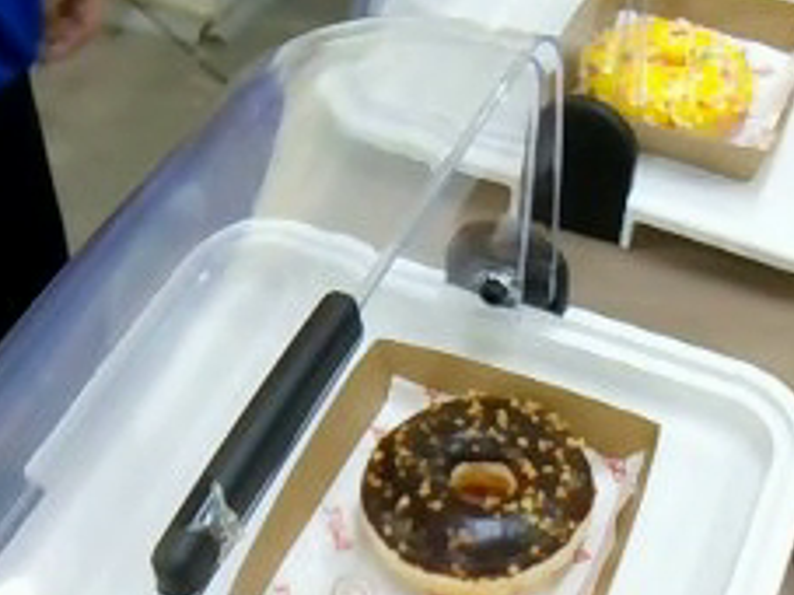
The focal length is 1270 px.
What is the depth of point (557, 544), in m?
0.491
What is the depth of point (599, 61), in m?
0.657
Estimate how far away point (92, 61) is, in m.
2.062
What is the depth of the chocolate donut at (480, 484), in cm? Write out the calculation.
True size ≈ 9.2 cm
Edges: (362, 497), (592, 497)
Size in pixels = 592 - 362 = 230 px
Depth = focal length * true size / size in pixels = 1270 * 9.2 / 230 = 50.8 cm
